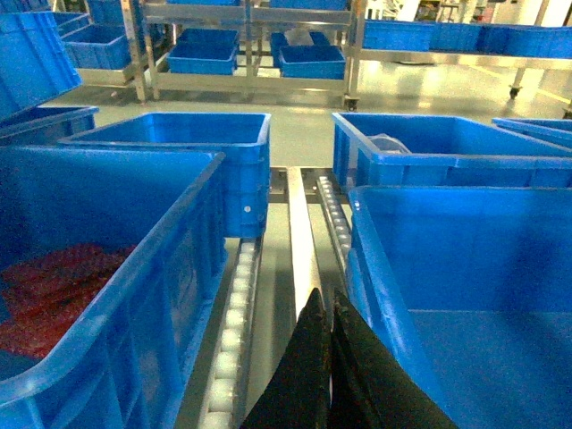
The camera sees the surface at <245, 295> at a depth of 19.2 in.
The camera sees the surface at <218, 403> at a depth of 13.7 in.
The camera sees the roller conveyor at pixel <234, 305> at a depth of 18.3 in.
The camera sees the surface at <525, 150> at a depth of 27.3 in.
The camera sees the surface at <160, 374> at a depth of 11.1 in.
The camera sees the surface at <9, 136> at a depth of 25.5 in.
